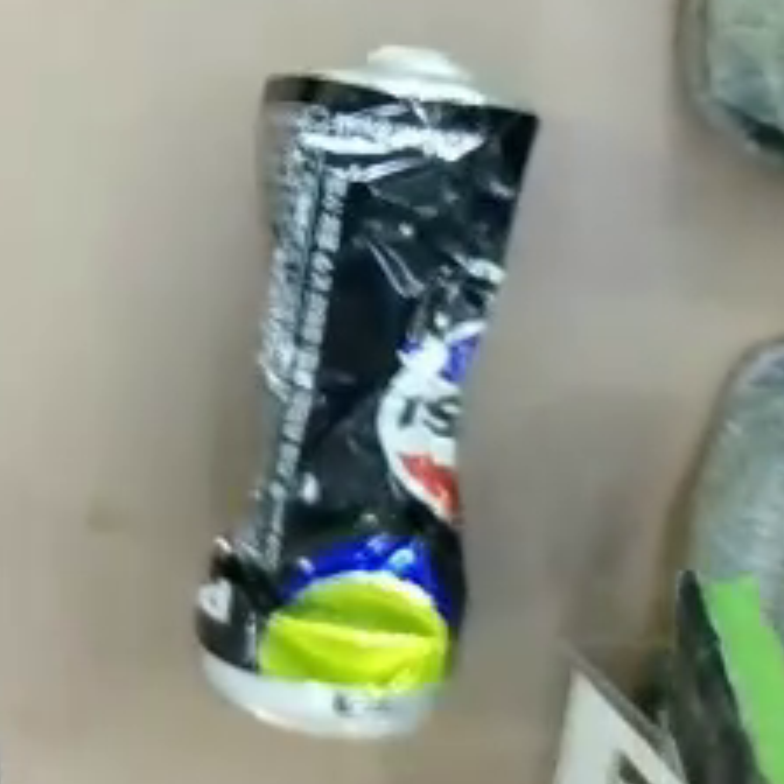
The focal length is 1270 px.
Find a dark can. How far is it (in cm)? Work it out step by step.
Location: (330, 614)
Endpoints: (311, 728), (409, 49)
Span in the image = sqrt((409 - 311)**2 + (728 - 49)**2) = 686 px
Real span ~ 13.2 cm
Depth = focal length * real span / span in the image = 1270 * 13.2 / 686 = 24.4 cm
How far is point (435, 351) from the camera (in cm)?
23.7
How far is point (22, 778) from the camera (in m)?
0.314
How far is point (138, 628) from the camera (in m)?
0.303
